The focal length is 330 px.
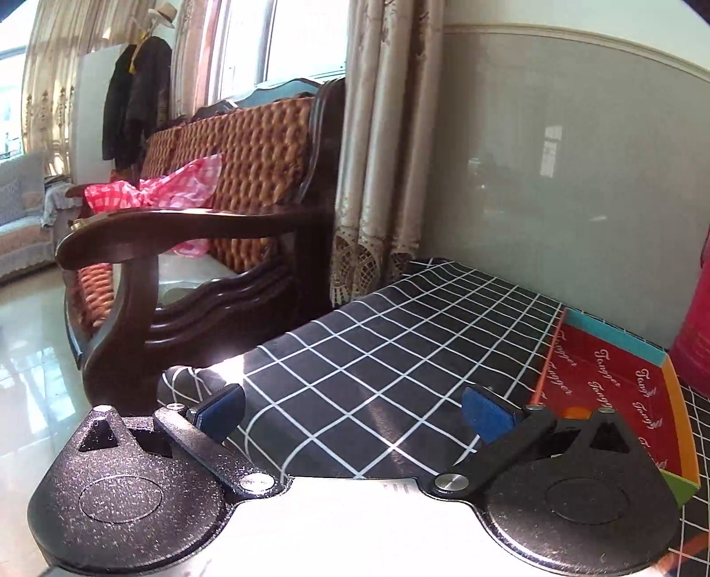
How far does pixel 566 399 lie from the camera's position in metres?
0.283

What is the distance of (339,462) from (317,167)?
651 mm

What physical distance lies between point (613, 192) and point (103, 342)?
3.082 feet

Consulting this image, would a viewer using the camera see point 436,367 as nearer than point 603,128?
Yes

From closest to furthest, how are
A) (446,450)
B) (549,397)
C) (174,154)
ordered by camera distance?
(446,450) < (549,397) < (174,154)

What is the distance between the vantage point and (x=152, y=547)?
0.036 meters

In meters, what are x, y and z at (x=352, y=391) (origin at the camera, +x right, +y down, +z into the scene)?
(-0.001, 0.073, 0.282)

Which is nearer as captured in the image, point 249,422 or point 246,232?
point 249,422

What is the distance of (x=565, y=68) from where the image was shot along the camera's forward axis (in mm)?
408

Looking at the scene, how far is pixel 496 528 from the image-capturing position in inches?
1.77

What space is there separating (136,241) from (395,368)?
0.424m

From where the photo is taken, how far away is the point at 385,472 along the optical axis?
0.207m

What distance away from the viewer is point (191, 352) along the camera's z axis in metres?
0.583

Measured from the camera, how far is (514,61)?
1.543 feet

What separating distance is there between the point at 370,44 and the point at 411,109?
16.5 centimetres

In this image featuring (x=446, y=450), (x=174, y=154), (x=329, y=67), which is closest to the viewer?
(x=446, y=450)

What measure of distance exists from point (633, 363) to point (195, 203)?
109.4 cm

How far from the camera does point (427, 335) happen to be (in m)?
0.383

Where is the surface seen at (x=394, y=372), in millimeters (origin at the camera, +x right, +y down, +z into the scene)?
(39, 63, 313)

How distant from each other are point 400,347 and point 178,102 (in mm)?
1819

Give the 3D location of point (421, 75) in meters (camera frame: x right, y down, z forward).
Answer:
(0.130, -0.445, 0.516)

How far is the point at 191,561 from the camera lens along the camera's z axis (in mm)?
36

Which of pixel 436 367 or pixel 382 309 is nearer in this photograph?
pixel 436 367
